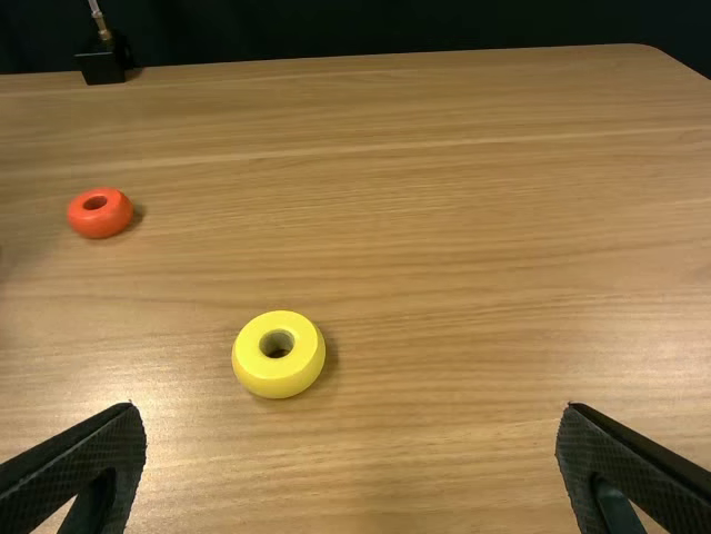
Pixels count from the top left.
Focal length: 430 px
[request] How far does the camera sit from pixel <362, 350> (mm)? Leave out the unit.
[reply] 245
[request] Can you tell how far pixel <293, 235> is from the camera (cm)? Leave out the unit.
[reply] 31.5
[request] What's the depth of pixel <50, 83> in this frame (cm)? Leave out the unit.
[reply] 51.9
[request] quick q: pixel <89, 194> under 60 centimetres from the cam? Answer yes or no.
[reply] Yes.
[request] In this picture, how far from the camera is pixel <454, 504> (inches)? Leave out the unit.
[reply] 7.4
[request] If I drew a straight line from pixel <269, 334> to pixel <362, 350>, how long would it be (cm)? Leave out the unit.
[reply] 5.4
